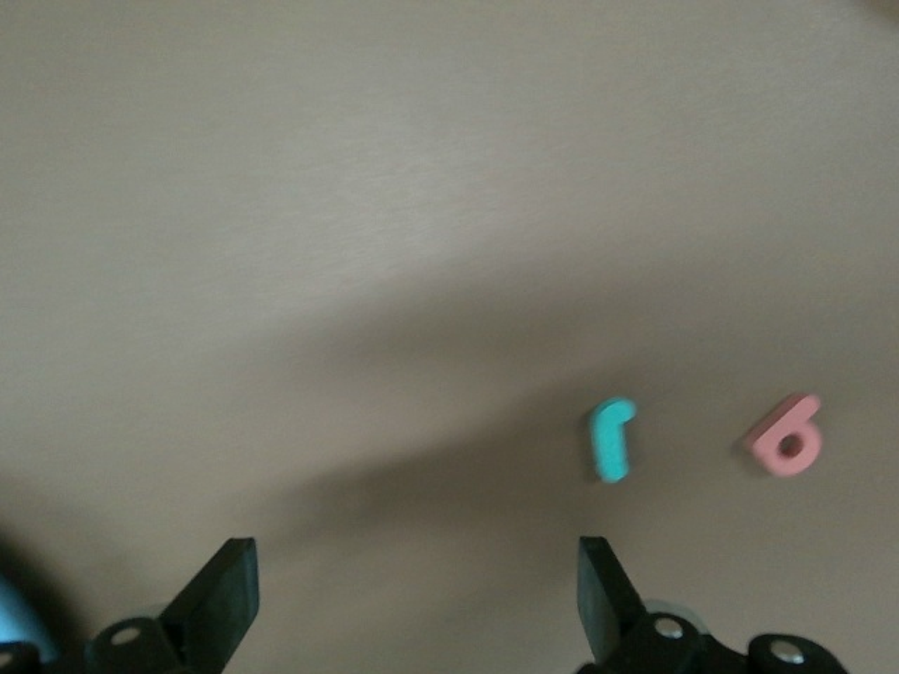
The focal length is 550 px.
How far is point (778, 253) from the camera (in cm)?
22.0
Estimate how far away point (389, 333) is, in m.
0.216
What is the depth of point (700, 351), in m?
0.224
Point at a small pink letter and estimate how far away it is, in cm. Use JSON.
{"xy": [784, 441], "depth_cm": 23.2}
